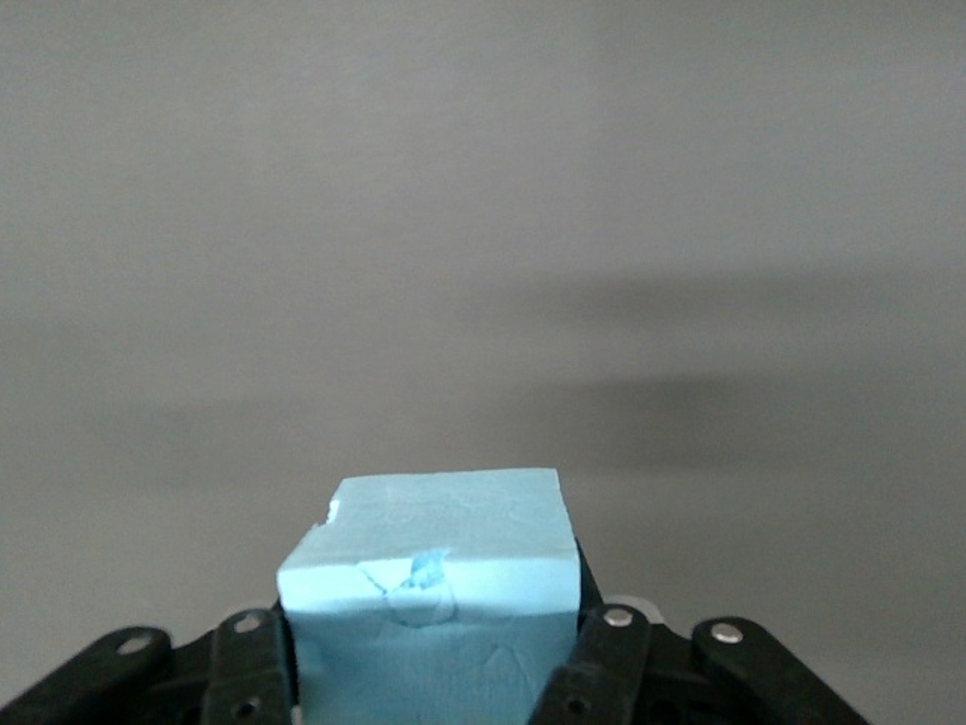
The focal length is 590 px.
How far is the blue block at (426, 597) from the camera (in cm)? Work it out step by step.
Real size ≈ 6.1 cm
Edge pixels: (281, 597), (578, 597)
Size in pixels = 578 − 281 = 297 px
Distance = focal length × real size / size in pixels = 590 × 6.1 / 297 = 12.1 cm
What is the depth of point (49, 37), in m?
0.358
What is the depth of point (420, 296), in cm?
39.5
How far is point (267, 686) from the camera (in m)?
0.089
